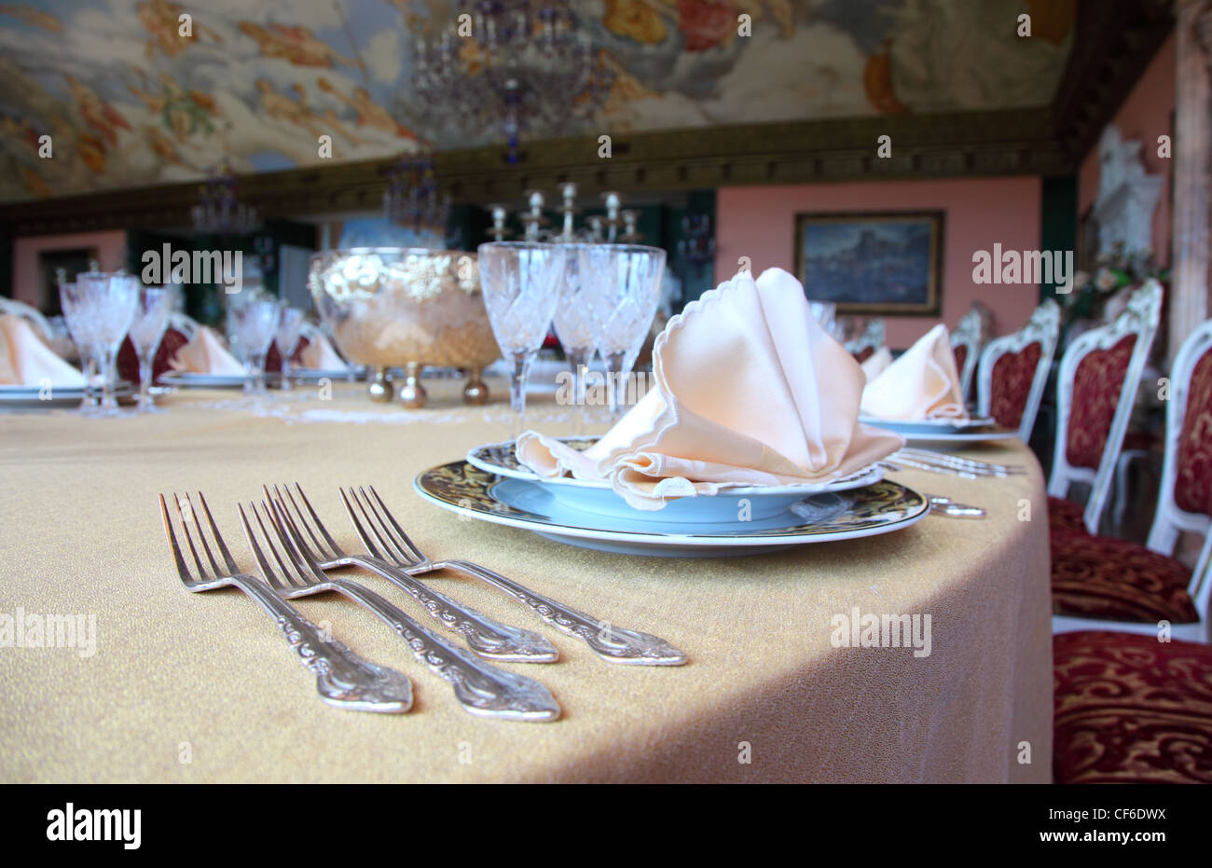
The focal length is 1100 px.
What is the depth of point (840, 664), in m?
0.451
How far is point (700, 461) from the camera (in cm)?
57.4
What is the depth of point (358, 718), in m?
0.375
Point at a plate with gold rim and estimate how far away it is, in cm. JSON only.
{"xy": [667, 533], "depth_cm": 54.1}
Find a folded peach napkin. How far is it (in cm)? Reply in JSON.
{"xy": [731, 403], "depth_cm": 62.4}
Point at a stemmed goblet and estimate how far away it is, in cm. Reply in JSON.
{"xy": [519, 305], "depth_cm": 87.3}
